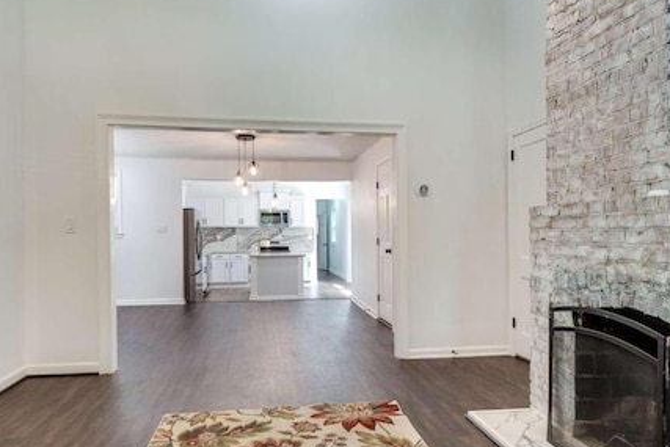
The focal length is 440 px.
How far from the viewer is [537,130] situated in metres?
3.51

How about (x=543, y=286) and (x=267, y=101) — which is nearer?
(x=543, y=286)

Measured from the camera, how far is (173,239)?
23.4ft

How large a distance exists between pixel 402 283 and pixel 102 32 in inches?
125

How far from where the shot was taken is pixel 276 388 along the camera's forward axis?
3.06 m

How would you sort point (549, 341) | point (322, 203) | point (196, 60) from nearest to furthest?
point (549, 341), point (196, 60), point (322, 203)

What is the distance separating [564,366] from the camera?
2263 mm

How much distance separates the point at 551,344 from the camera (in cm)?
233

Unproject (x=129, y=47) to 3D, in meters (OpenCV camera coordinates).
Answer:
(-1.63, -1.39, 3.46)

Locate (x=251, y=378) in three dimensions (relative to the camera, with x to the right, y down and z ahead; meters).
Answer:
(-0.63, 1.18, 3.25)

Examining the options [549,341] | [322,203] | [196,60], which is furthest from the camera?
[322,203]

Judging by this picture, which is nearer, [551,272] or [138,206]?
[551,272]

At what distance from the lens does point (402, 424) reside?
2463mm

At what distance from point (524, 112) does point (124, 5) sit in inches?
131

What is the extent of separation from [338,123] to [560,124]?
68.5 inches

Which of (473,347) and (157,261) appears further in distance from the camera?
(157,261)

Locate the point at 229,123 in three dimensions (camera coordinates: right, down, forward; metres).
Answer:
(-0.86, -0.81, 3.56)

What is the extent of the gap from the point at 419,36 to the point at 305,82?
109 cm

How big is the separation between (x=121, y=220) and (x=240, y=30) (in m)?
4.59

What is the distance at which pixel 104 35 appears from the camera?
3437 mm

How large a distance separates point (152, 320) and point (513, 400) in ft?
14.6

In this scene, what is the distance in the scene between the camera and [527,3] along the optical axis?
363 cm

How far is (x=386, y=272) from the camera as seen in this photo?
17.9ft
